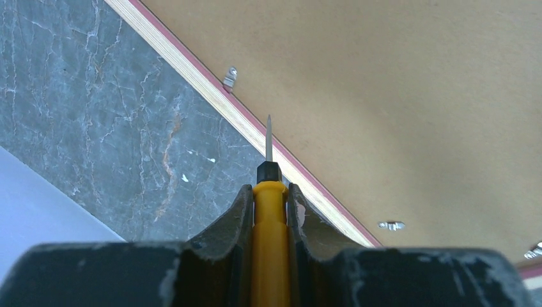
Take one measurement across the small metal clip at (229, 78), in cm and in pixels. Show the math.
True span ≈ 2.0 cm
Endpoints: (226, 89), (234, 66)
Span in the image = √((234 − 226)² + (89 − 66)²) = 24 px
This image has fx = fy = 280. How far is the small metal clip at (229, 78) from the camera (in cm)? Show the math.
Distance = focal length × true span ÷ span in the image = 280 × 2.0 ÷ 24 = 23.3 cm
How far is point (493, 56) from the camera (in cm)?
17.3
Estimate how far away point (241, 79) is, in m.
0.22
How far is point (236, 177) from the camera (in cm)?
28.8
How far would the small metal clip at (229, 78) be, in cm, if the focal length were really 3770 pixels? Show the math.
Distance = focal length × true span ÷ span in the image = 3770 × 2.0 ÷ 24 = 314.2 cm
